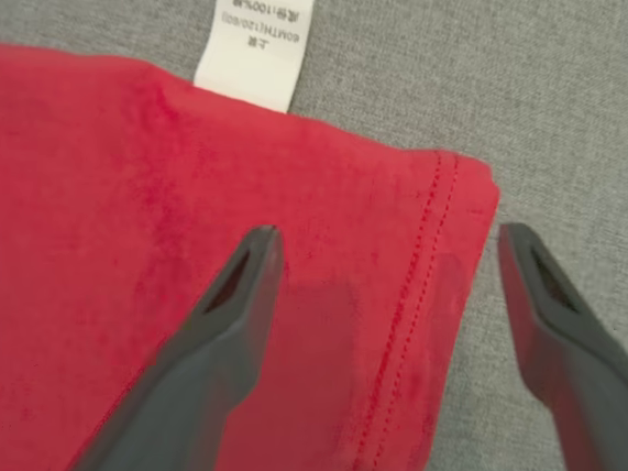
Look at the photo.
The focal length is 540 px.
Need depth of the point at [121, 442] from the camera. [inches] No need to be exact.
3
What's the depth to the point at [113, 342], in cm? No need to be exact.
14
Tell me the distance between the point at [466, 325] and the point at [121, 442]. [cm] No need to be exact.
11
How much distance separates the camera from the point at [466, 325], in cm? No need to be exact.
15
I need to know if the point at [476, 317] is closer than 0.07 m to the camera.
no
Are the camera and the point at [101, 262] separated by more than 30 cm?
no
